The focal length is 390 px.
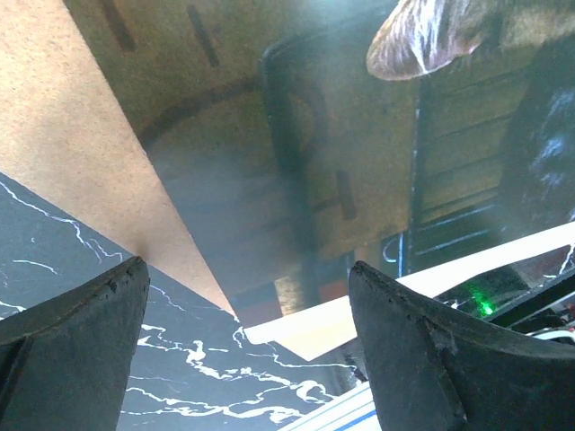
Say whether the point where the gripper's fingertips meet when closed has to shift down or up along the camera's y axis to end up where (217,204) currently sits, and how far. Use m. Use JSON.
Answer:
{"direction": "up", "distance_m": 0.023}

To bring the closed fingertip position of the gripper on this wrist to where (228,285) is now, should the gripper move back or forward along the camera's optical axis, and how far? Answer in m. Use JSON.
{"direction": "forward", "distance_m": 0.023}

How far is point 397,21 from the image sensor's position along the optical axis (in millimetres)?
111

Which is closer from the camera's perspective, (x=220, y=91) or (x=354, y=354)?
(x=220, y=91)

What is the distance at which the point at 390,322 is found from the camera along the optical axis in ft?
0.355

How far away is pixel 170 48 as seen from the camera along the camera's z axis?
9.9 cm

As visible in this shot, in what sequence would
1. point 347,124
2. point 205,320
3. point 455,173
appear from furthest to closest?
point 205,320 → point 455,173 → point 347,124

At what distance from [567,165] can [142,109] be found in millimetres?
172

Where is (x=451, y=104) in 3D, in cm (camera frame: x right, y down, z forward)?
(5.5, -3.7, 13.5)

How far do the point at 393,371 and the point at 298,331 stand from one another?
0.112 metres

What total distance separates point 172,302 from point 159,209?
5.7 centimetres

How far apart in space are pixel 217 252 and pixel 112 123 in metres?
0.067

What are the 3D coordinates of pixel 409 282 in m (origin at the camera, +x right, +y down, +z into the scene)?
(0.062, 0.035, 0.206)

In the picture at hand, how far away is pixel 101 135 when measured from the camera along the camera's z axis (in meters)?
0.109

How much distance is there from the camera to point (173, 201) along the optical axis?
5.21 inches

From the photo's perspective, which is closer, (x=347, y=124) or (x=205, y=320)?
(x=347, y=124)

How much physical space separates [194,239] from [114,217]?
0.031 meters

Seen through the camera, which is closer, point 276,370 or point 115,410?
point 115,410

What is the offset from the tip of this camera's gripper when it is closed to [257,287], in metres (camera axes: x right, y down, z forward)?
(0.002, 0.014, 0.029)

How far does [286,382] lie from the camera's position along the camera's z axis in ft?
0.852

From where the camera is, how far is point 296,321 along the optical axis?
0.205 metres

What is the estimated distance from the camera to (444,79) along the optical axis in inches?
5.03

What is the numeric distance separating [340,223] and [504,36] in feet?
0.269

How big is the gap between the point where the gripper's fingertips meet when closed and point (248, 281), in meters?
0.026

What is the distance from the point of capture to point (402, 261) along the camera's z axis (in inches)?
7.54

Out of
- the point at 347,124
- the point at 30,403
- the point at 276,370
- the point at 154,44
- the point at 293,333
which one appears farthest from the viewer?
the point at 276,370

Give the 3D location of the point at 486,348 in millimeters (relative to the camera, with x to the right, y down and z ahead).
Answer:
(34, 23, 68)
